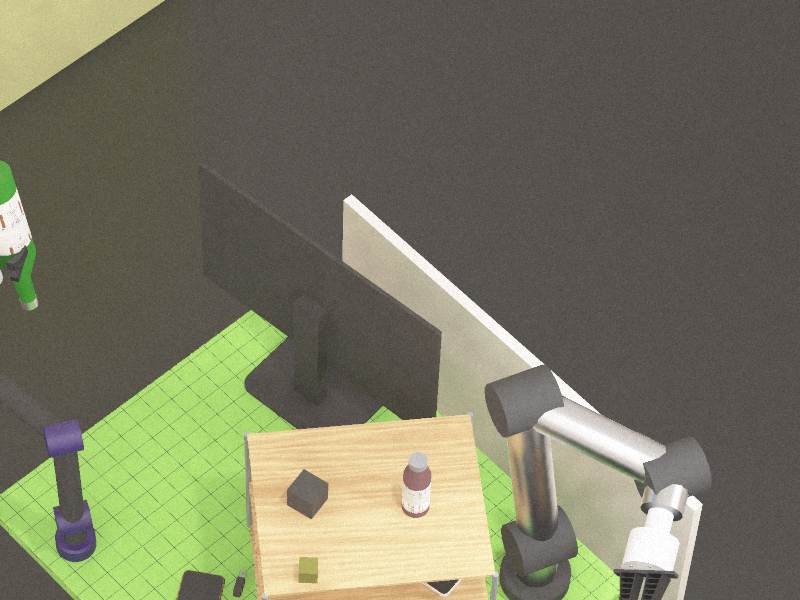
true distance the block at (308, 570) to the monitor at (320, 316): 0.52 meters
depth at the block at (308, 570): 4.98 meters
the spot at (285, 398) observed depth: 5.54 meters
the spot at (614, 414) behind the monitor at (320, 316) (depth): 1.27 meters
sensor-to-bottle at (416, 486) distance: 5.00 meters
